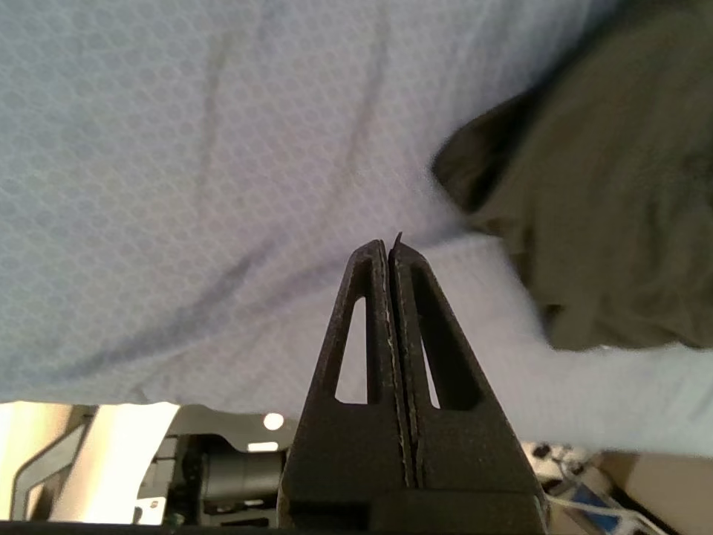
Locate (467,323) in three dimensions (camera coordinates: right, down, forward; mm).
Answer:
(70, 35, 309)

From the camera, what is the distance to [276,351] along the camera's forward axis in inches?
10.52

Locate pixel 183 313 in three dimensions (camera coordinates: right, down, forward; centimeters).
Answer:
(-8.2, 2.1, 22.7)

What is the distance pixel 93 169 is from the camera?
18.9cm

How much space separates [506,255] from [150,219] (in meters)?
0.201

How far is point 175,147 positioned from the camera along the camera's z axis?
7.90 inches

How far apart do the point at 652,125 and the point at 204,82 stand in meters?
0.261

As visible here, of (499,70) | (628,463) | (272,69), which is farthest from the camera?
(628,463)

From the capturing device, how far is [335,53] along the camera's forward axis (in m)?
0.220

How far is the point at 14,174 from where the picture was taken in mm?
178

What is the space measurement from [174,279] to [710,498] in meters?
1.392

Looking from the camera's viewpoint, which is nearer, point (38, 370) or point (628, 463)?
point (38, 370)

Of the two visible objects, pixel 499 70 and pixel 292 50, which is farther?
pixel 499 70

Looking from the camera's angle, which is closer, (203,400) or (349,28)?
(349,28)

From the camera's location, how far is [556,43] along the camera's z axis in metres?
0.274

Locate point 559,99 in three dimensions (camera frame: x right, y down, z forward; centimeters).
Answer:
(10.8, -8.9, 26.0)

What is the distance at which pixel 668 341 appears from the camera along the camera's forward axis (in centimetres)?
37.9

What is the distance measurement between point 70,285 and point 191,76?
0.102 meters

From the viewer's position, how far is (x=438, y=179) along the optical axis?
26.2 cm

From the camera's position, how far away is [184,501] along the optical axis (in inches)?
27.91

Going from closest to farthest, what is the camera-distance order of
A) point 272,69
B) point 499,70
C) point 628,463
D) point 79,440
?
point 272,69 < point 499,70 < point 79,440 < point 628,463

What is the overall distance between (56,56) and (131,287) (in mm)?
95

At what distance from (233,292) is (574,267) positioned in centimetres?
20.4
